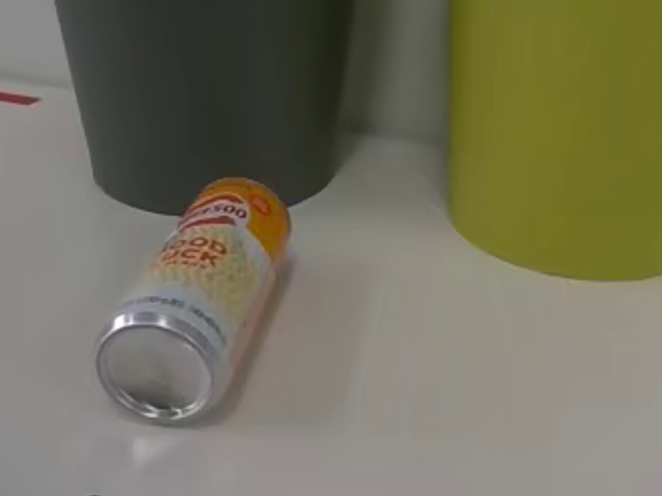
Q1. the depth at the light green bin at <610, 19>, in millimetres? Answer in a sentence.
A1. From the viewpoint of this photo, the light green bin at <610, 19> is 360 mm away.

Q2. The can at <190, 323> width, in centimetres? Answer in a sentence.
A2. The width of the can at <190, 323> is 5.0 cm.

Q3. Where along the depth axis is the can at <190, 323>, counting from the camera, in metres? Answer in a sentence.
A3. The camera sees the can at <190, 323> at a depth of 0.296 m.

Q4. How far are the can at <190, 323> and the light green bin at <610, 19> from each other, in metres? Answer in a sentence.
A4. Taking depth into account, the can at <190, 323> and the light green bin at <610, 19> are 0.229 m apart.

